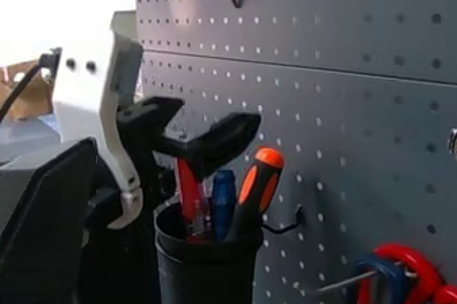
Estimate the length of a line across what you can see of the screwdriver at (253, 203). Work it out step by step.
Physical size ≈ 6.5 cm
Edges: (243, 234), (271, 149)
Size in the image = √((271 − 243)² + (234 − 149)²) = 89 px
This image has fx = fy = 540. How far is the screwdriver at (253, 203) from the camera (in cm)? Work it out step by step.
Distance from the camera = focal length × physical size / size in the image = 540 × 6.5 / 89 = 39.4 cm
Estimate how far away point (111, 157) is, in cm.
28.7
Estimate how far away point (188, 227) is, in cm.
39.9
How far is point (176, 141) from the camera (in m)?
0.347
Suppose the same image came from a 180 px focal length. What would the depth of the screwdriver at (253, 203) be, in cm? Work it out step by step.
Distance from the camera = focal length × physical size / size in the image = 180 × 6.5 / 89 = 13.1 cm
